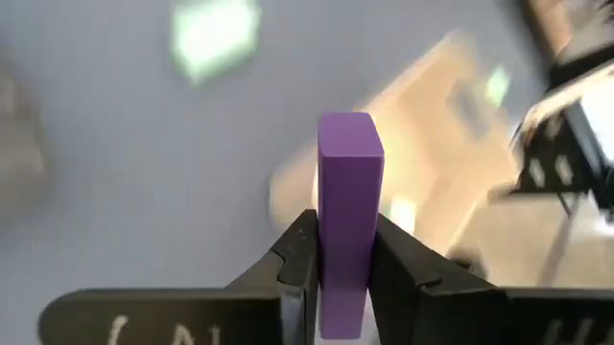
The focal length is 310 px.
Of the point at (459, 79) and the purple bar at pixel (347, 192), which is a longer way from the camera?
The point at (459, 79), I'd say.

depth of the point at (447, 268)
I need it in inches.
The depth is 2.6in.

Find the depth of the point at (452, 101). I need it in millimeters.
Close to 285mm.

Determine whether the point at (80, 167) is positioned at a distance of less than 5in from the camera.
no

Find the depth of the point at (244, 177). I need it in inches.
Roughly 8.9in from the viewpoint.

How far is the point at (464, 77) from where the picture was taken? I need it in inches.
I'd estimate 10.4in.

